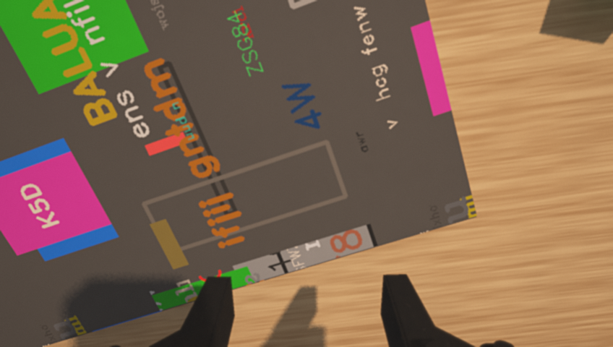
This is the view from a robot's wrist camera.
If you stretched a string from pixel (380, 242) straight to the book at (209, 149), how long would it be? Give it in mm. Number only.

76

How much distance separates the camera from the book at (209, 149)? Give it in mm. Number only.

150

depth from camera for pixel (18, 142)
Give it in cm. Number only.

15.0

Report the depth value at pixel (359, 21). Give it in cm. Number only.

13.5

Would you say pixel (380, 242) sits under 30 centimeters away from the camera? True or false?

True

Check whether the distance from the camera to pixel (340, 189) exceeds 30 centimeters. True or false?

False

